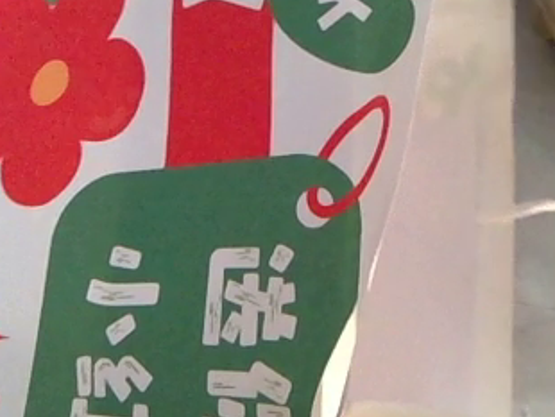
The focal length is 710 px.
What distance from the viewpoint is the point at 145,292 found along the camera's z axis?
0.12 m

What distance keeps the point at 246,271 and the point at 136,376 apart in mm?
26

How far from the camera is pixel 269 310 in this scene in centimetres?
10.9

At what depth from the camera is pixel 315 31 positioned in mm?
117

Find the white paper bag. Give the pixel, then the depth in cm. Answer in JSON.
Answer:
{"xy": [67, 151], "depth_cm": 13.0}

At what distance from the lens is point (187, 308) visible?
0.12 metres

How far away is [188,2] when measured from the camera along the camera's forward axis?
0.421 feet

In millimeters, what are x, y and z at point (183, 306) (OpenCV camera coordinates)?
(-15, 16, 115)

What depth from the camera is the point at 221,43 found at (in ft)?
0.41

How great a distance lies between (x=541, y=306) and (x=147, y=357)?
25.8cm

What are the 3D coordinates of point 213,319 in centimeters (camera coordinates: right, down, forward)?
(-1.0, 1.8, 11.3)

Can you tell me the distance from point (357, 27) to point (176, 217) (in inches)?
1.70

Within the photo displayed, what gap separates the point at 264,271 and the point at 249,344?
0.01 m

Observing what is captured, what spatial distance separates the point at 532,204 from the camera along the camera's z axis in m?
0.35

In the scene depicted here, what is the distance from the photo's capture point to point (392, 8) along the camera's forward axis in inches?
4.46
